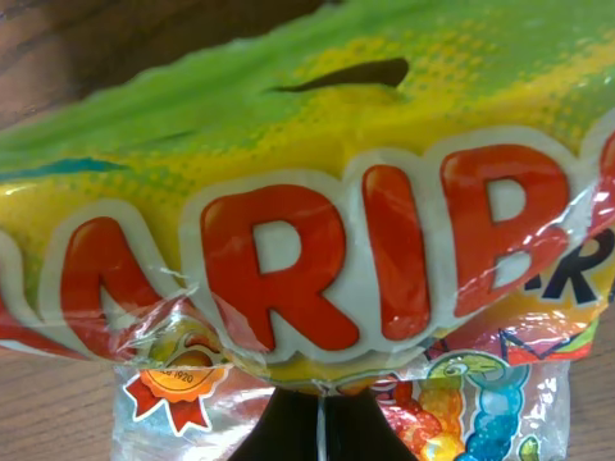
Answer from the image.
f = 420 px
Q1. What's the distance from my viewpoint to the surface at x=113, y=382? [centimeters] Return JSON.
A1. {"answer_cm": 12.8}

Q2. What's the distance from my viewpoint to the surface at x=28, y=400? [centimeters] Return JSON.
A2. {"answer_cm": 13.6}

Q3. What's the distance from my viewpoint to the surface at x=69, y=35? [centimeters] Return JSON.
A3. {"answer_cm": 8.3}

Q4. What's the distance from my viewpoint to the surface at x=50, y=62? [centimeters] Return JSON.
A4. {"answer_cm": 8.6}

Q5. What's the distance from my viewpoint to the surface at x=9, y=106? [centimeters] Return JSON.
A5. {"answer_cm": 9.1}

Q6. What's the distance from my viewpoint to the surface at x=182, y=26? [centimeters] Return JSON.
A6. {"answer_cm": 8.1}

